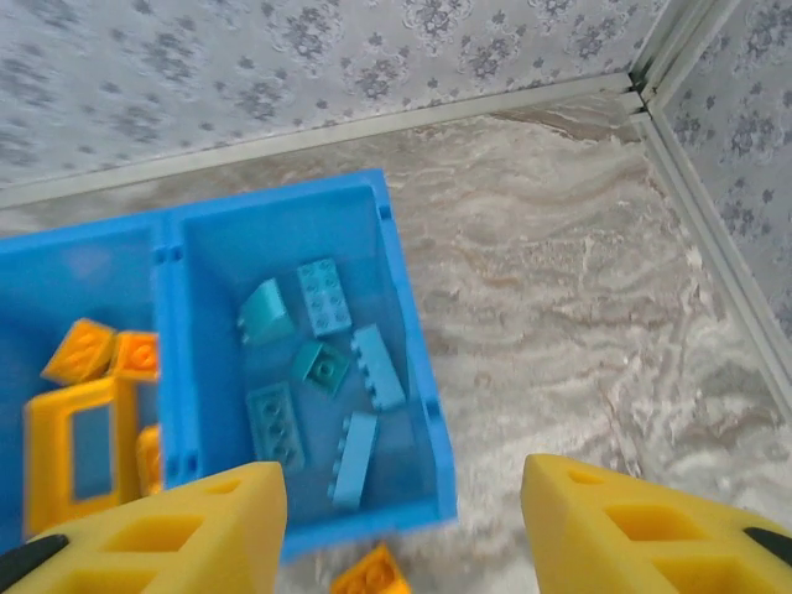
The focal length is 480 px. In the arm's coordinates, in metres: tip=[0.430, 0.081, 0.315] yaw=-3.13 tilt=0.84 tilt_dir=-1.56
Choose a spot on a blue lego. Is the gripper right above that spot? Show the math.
Blue lego: pixel (355, 446)
Going straight down, the gripper lands at: (403, 493)
Error right in the image ≈ -0.034 m
Error up in the image ≈ 0.032 m
Image right, in the arm's axes = (cos(yaw), sin(yaw)) = (cos(-3.13), sin(-3.13)) = (-1.000, -0.012)
Image up, in the arm's axes = (-sin(yaw), cos(yaw)) = (0.012, -1.000)
Move = error right × image right + error up × image up = -0.034 × (-1.000, -0.012) + 0.032 × (0.012, -1.000) = (0.034, -0.032) m
Target = tip + move = (0.430, 0.081) + (0.034, -0.032) = (0.464, 0.049) m
Length of the move = √(0.034² + (-0.032)²) = 0.047 m
Lined up (within 0.02 m)? 0.047 ≥ 0.02, so no
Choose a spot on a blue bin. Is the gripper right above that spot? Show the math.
Blue bin: pixel (182, 266)
Going straight down, the gripper lands at: (403, 493)
Error right in the image ≈ -0.141 m
Error up in the image ≈ 0.138 m
Image right, in the arm's axes = (cos(yaw), sin(yaw)) = (cos(-3.13), sin(-3.13)) = (-1.000, -0.012)
Image up, in the arm's axes = (-sin(yaw), cos(yaw)) = (0.012, -1.000)
Move = error right × image right + error up × image up = -0.141 × (-1.000, -0.012) + 0.138 × (0.012, -1.000) = (0.143, -0.136) m
Target = tip + move = (0.430, 0.081) + (0.143, -0.136) = (0.573, -0.055) m
Length of the move = √(0.143² + (-0.136)²) = 0.197 m
Lined up (within 0.02 m)? 0.197 ≥ 0.02, so no
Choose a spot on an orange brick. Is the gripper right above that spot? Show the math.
Orange brick: pixel (81, 359)
Going straight down, the gripper lands at: (403, 493)
Error right in the image ≈ -0.254 m
Error up in the image ≈ 0.101 m
Image right, in the arm's axes = (cos(yaw), sin(yaw)) = (cos(-3.13), sin(-3.13)) = (-1.000, -0.012)
Image up, in the arm's axes = (-sin(yaw), cos(yaw)) = (0.012, -1.000)
Move = error right × image right + error up × image up = -0.254 × (-1.000, -0.012) + 0.101 × (0.012, -1.000) = (0.255, -0.098) m
Target = tip + move = (0.430, 0.081) + (0.255, -0.098) = (0.685, -0.017) m
Length of the move = √(0.255² + (-0.098)²) = 0.273 m
Lined up (within 0.02 m)? 0.273 ≥ 0.02, so no
